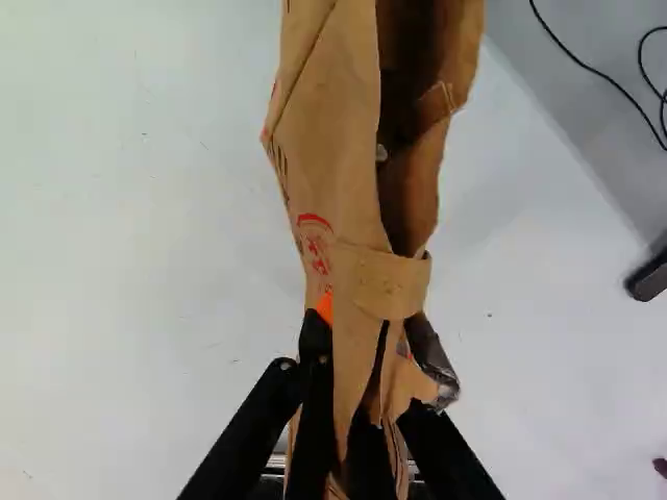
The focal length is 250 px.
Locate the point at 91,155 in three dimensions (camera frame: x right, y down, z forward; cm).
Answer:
(-58.8, -24.4, 56.9)

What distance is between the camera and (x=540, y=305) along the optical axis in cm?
62.3

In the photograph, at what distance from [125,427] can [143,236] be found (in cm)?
55.4

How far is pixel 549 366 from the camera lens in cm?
65.0

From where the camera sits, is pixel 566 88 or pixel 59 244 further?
pixel 59 244

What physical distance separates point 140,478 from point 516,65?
147.3 cm

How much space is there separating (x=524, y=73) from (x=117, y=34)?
907 millimetres

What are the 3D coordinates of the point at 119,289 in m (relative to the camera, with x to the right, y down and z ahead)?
(-0.562, 0.074, 0.620)

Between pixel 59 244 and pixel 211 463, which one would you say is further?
pixel 59 244

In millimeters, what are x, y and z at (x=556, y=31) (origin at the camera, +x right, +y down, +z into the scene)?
(472, -502, 523)

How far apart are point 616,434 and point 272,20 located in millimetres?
1407

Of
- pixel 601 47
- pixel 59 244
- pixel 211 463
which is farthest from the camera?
pixel 59 244

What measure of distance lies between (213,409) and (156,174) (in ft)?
2.041

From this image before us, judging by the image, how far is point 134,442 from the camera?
691mm

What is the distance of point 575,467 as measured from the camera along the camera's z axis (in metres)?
0.702

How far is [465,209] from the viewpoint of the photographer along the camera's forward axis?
1.923 ft

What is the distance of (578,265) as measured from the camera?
60.7cm

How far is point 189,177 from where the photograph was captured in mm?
576

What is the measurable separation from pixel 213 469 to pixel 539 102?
795 mm

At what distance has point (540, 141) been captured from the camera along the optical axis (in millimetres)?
561

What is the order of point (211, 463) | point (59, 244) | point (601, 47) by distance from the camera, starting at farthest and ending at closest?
point (59, 244) → point (601, 47) → point (211, 463)

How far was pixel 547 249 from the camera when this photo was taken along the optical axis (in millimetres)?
601

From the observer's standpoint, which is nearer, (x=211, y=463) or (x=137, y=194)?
(x=211, y=463)
